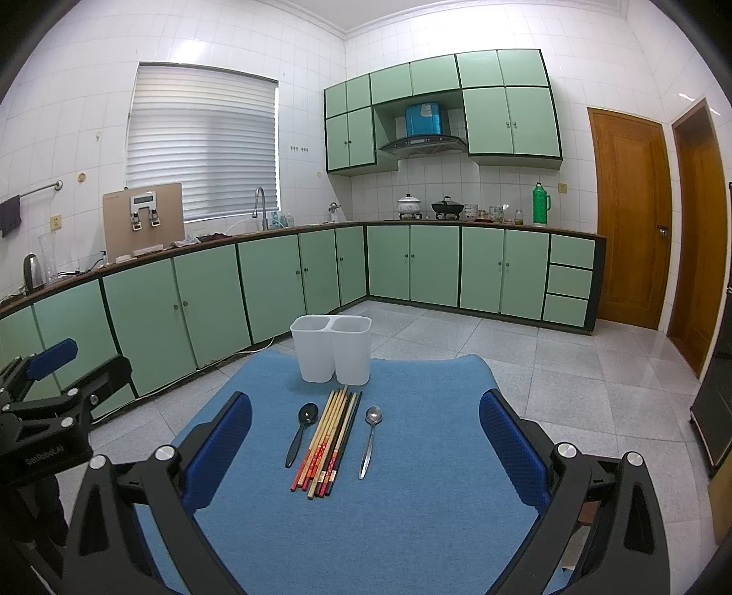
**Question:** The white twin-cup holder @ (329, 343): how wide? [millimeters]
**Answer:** 144 mm

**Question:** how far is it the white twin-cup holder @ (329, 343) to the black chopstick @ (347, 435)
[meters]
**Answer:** 0.180 m

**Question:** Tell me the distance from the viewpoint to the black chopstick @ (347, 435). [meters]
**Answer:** 0.393 m

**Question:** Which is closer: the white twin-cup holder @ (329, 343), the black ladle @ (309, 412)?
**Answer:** The black ladle

